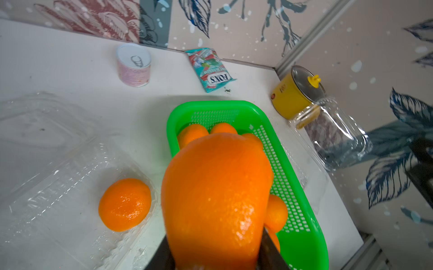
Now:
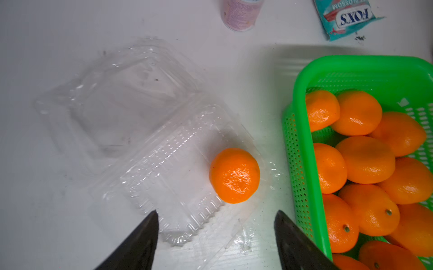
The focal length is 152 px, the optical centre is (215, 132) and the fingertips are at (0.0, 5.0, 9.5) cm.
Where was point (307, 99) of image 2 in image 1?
[183, 131]
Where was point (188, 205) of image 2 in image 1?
[77, 253]
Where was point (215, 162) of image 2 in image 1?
[103, 195]
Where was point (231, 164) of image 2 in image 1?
[118, 192]
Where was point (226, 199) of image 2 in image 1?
[117, 228]
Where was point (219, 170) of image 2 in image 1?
[106, 201]
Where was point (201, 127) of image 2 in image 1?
[96, 167]
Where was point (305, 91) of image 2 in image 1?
[174, 125]
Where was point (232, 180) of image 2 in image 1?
[119, 206]
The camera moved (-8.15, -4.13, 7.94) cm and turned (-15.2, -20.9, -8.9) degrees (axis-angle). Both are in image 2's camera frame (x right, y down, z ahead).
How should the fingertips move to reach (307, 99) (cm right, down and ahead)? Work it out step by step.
In image 1: (183, 131)
Lens distortion: small
With the camera's turn undone = (183, 131) rotated by (15.2, 20.9, 8.9) degrees = (243, 89)
Shift in x = 243 - 307 = -64 px
Pixels from centre = 243 - 215 = 28 px
Depth = (focal length * move right - pixels from centre * move ahead) / shift = (152 * (-8.15) - 28 * 7.94) / (-64) = (-1238.8 - 222.32) / (-64) = -1461.12 / (-64) = 22.8 cm
Right of the camera ≈ 13.8 cm
Down from the camera ≈ -4.6 cm
Offset = (right, down, depth) - fingertips = (13.8, -4.6, 22.8) - (0.0, 5.0, 9.5) = (13.8, -9.6, 13.3) cm
Between the fingers? no
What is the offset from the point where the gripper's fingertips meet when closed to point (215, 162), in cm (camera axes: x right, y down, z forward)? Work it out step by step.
In image 1: (103, 195)
Lens distortion: small
With the camera's turn undone = (103, 195) rotated by (15.2, 20.9, 8.9) degrees = (173, 135)
Shift in x = 173 - 215 = -42 px
Pixels from centre = 173 - 215 = -42 px
Depth = (focal length * move right - pixels from centre * move ahead) / shift = (152 * (-8.15) - (-42) * 7.94) / (-42) = (-1238.8 - (-333.48)) / (-42) = -905.32 / (-42) = 21.6 cm
Right of the camera ≈ 0.0 cm
Down from the camera ≈ 4.1 cm
Offset = (right, down, depth) - fingertips = (0.0, 4.1, 21.6) - (0.0, 5.0, 9.5) = (0.0, -0.9, 12.1) cm
Between the fingers? no
